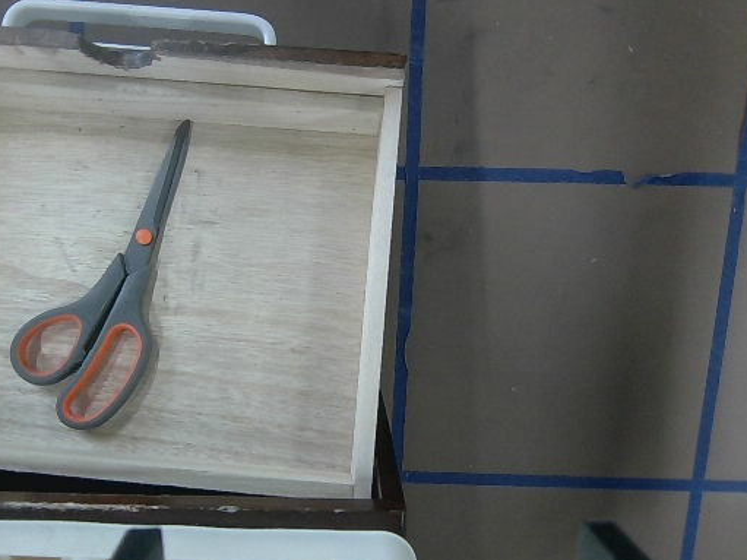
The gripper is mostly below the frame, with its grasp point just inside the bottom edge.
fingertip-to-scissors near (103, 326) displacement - left by 14.2 cm, then up by 1.3 cm, then forward by 25.3 cm
